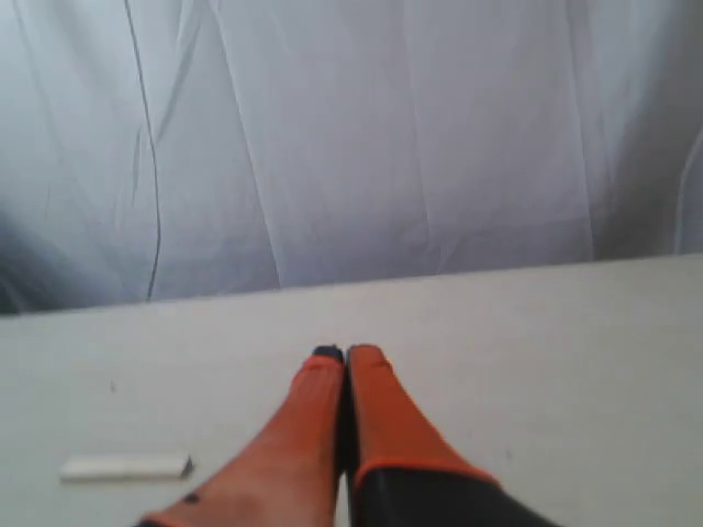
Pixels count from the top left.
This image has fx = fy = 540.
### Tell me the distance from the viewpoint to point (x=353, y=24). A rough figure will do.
27 inches.

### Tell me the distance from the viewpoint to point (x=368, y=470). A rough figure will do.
3 inches.

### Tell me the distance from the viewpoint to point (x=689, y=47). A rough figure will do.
25 inches.

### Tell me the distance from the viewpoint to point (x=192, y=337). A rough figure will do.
27 inches.

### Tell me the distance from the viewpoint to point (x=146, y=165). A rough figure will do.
32 inches.

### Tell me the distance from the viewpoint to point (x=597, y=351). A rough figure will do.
20 inches.

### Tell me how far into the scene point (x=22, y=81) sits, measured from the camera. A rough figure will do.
30 inches.

